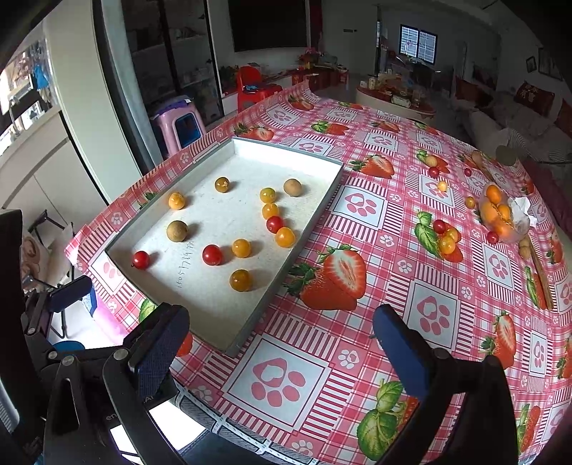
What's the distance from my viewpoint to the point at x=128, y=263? 239 mm, roughly.
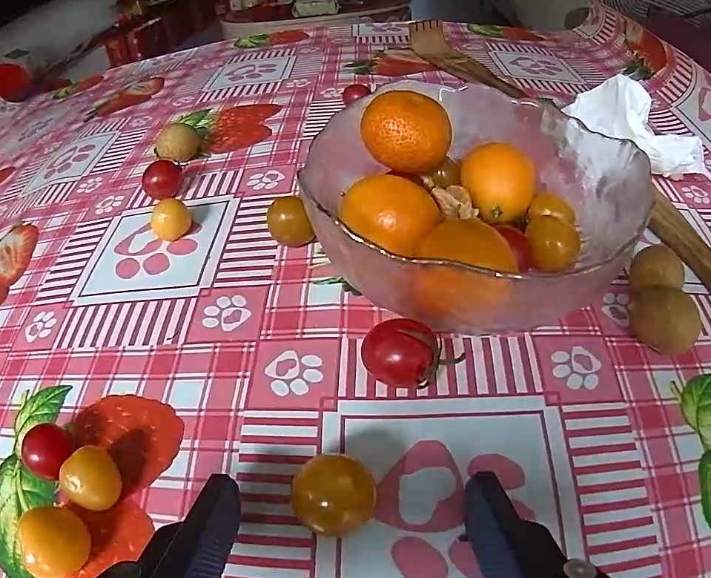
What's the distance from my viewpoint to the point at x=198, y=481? 123 mm, roughly.
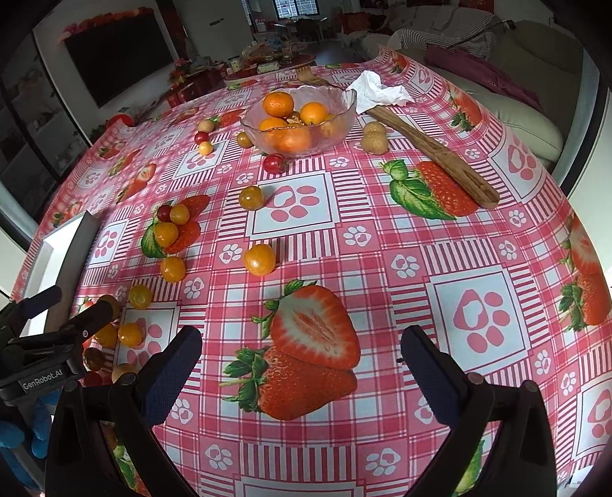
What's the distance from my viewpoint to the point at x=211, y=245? 190 mm, roughly.
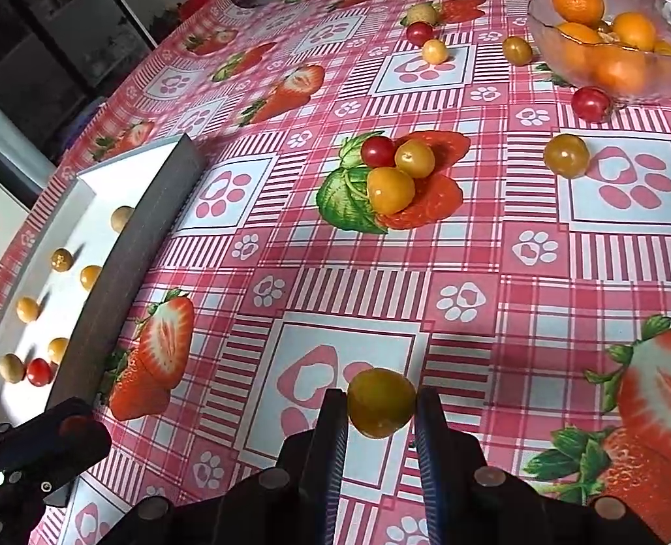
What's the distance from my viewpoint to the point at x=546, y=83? 210 mm, roughly.
